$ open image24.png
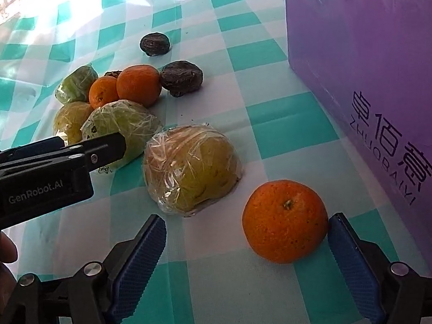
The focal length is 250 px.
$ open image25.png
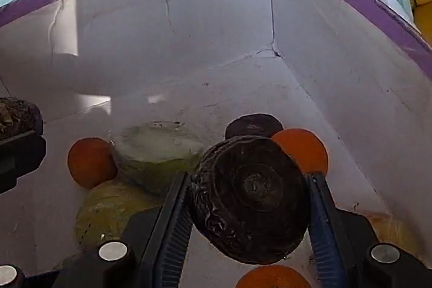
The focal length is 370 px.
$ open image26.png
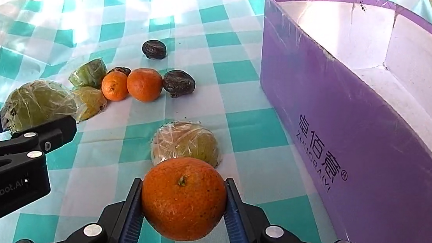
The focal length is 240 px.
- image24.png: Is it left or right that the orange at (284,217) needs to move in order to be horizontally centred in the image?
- left
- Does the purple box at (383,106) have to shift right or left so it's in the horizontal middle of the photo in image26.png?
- left
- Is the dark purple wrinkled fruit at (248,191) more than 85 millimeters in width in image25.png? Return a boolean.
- false
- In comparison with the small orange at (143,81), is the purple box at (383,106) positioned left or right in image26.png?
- right
